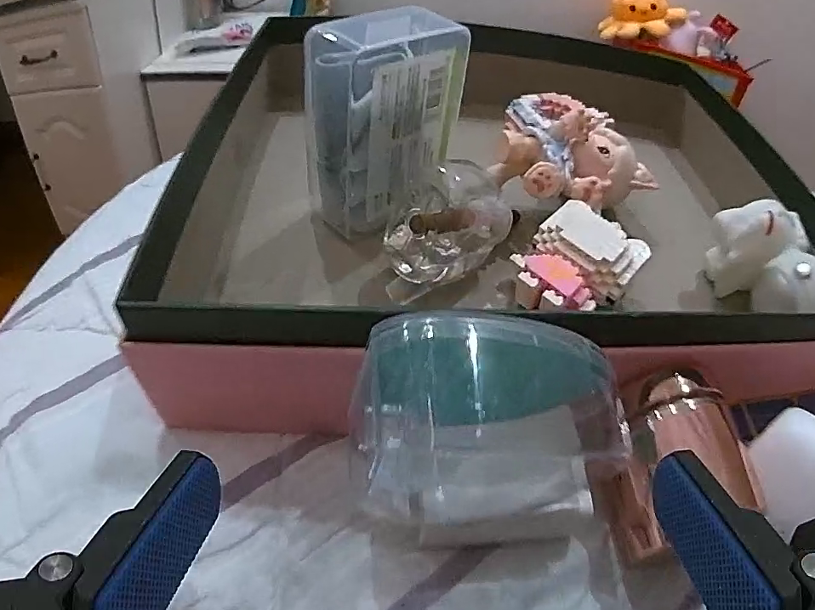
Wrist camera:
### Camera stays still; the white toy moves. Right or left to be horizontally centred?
left

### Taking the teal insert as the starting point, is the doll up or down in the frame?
up

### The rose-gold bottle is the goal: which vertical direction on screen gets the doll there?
down

